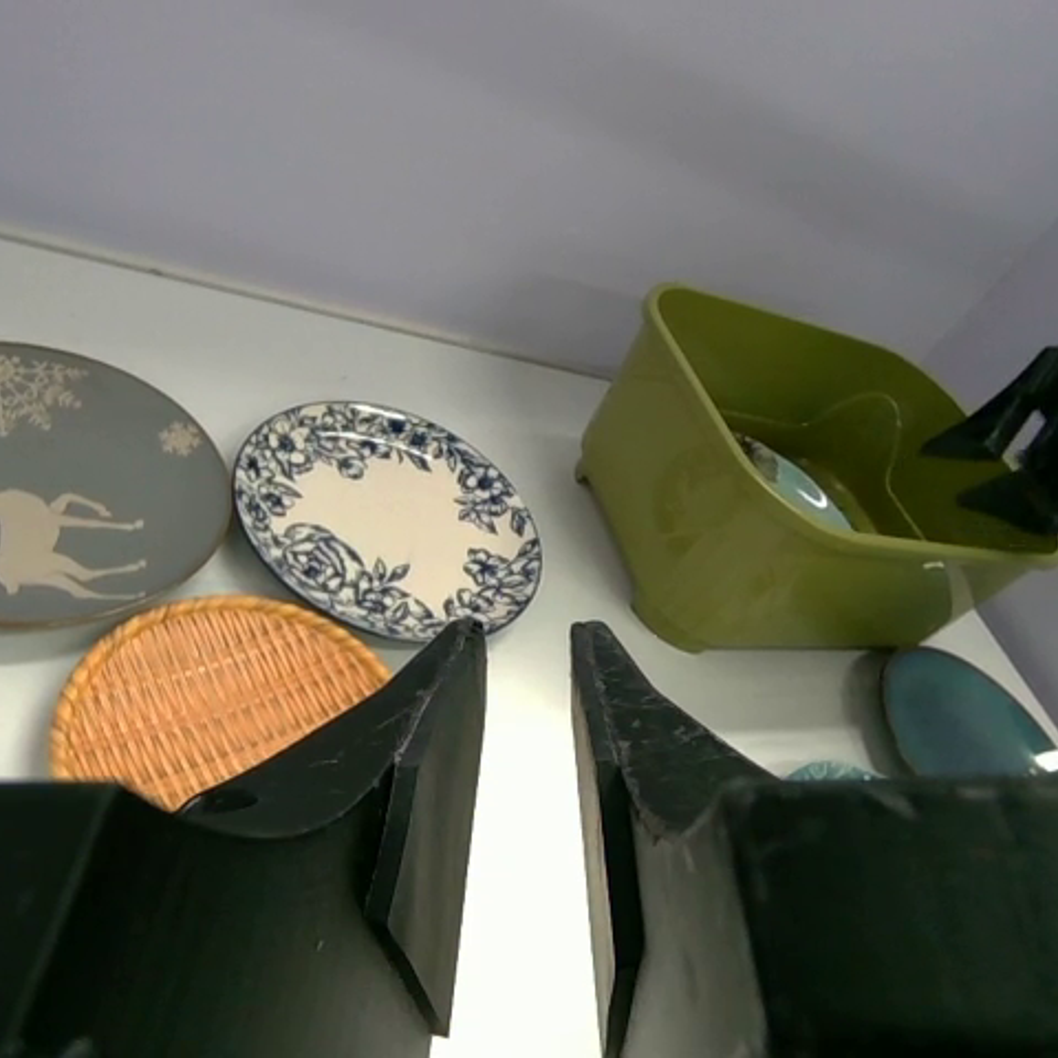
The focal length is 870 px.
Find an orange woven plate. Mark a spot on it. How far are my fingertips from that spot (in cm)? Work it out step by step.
Where the fingertips would meet: at (523, 635), depth ~ 14.9 cm
Orange woven plate: at (201, 688), depth ~ 44.1 cm
Forward = object depth - fingertip depth = 44.1 - 14.9 = 29.2 cm
Right of the fingertips ~ -17.7 cm
Down from the fingertips ~ 5.9 cm
Straight-line distance = sqrt(forward**2 + right**2 + down**2) = sqrt(29.2**2 + (-17.7)**2 + 5.9**2) = 34.7 cm
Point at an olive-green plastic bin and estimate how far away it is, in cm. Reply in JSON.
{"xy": [730, 567], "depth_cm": 58.7}
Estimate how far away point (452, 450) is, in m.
0.656
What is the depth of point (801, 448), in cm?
89.2
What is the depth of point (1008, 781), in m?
0.034
